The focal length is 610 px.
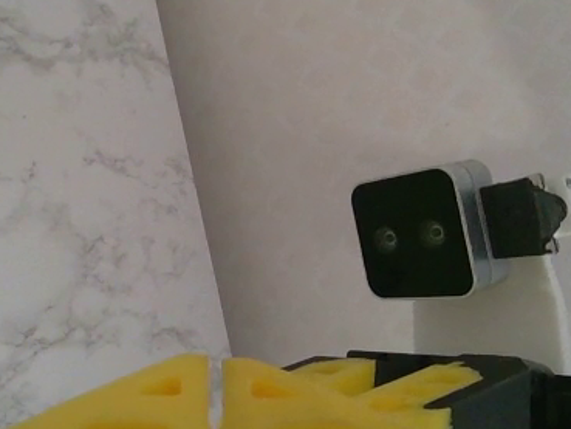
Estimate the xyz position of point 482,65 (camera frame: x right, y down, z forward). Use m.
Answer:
(0.205, -0.157, 0.663)

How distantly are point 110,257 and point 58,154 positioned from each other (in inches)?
3.96

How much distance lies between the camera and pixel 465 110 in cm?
67.1

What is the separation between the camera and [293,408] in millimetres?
77

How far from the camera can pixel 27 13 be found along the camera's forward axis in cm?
46.4

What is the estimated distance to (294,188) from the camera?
731mm

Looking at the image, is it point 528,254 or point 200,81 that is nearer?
point 528,254

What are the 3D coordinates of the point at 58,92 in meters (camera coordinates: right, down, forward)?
(-0.190, -0.102, 0.485)

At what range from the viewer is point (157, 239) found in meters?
0.591

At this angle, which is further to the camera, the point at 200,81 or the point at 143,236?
the point at 200,81

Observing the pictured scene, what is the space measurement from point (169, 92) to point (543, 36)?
39.7 centimetres

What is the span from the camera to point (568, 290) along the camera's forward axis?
2.137ft

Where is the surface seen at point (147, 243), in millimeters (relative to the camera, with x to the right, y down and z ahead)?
(-133, 28, 573)

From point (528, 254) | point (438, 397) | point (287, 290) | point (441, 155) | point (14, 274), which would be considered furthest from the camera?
point (287, 290)

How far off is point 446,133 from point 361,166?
0.097 metres

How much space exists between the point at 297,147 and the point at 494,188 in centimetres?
54.1

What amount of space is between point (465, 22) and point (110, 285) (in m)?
0.458

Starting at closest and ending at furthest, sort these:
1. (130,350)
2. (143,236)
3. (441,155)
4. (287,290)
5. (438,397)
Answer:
(438,397) < (130,350) < (143,236) < (441,155) < (287,290)

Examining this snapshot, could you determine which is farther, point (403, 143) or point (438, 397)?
point (403, 143)

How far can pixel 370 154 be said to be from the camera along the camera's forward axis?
2.307ft

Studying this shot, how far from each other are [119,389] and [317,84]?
66.3 centimetres

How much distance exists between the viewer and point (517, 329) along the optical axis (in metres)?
0.198

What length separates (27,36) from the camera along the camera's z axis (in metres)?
0.459
